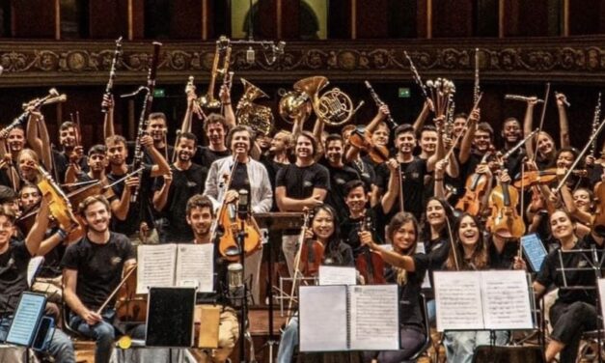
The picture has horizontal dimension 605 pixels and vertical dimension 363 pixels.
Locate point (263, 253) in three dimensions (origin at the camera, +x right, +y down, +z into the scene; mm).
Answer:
(-319, 595, 11102)

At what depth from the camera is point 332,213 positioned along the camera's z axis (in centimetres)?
983

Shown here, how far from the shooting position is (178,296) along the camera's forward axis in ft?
28.3

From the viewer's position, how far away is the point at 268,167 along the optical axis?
12.1 m

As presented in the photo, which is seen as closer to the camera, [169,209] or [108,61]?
[169,209]

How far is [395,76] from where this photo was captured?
57.4 feet

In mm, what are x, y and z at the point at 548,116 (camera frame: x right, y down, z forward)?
(3178, -841, 17328)

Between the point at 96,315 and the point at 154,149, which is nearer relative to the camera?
the point at 96,315

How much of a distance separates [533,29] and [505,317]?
9.49 metres

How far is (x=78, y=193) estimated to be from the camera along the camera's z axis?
10.6 meters

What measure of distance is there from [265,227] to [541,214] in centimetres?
244

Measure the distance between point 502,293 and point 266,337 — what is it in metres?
2.15

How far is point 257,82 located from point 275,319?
748cm

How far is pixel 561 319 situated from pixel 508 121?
4002mm

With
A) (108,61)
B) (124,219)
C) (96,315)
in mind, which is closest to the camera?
(96,315)

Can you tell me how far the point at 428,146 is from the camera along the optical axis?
1202 cm

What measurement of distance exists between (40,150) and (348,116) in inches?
132

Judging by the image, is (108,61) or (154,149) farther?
(108,61)

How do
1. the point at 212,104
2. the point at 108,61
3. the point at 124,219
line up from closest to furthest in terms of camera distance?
the point at 124,219, the point at 212,104, the point at 108,61

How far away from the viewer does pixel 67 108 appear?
56.7ft

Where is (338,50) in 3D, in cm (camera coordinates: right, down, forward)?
(47, -171, 1758)

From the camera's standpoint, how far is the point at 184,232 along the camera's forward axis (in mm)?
11070

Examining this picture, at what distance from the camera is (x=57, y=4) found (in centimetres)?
1723
